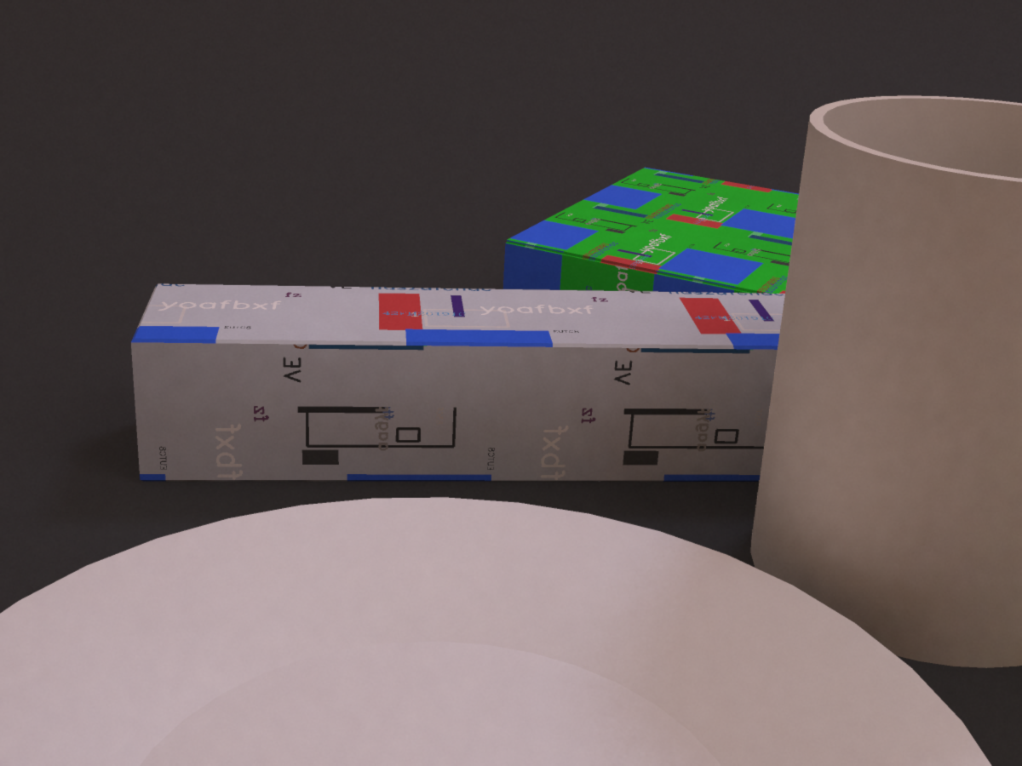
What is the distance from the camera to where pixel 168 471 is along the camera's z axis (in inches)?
14.47

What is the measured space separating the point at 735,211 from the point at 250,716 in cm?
33.0

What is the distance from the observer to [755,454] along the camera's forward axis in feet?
1.255

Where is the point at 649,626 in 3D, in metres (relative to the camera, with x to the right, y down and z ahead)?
(0.030, 0.054, 0.298)

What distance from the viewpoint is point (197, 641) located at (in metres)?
0.286

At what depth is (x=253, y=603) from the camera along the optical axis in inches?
11.74

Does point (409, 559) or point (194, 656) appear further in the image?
point (409, 559)

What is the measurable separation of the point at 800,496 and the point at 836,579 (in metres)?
0.021

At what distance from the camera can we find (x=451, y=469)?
0.375 meters

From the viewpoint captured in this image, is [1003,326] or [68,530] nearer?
[1003,326]

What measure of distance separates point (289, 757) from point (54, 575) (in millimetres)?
95

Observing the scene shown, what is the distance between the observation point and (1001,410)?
282 mm

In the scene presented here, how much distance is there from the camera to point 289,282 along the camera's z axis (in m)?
0.522

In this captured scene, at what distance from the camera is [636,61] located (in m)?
1.011

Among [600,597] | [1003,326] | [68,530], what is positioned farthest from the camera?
[68,530]

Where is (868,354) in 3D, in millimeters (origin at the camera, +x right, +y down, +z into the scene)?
(77, -6, 291)

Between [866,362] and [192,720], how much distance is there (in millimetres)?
159

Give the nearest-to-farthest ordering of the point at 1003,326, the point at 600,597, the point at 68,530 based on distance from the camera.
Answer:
the point at 1003,326, the point at 600,597, the point at 68,530

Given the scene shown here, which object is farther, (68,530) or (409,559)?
(68,530)

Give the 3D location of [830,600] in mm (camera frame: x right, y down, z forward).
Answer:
(74, 51, 315)

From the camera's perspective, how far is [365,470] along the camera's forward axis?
373 mm

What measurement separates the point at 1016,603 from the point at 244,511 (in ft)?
0.628

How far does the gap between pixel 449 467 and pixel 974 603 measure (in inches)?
5.66
